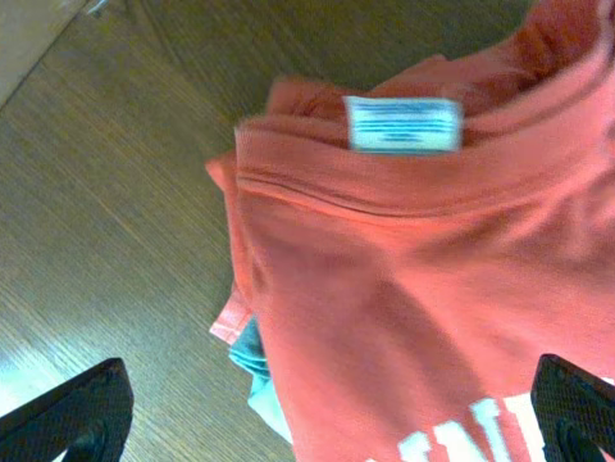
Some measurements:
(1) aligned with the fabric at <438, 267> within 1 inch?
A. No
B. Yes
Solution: A
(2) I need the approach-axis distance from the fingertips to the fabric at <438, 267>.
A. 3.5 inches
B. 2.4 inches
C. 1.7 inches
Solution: A
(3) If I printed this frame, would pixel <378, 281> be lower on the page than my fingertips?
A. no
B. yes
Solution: A
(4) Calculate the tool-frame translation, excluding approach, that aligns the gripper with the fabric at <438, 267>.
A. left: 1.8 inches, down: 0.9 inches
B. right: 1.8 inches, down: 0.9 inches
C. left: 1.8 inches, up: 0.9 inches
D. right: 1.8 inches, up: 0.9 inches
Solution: B
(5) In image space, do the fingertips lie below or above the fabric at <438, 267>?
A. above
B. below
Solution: B
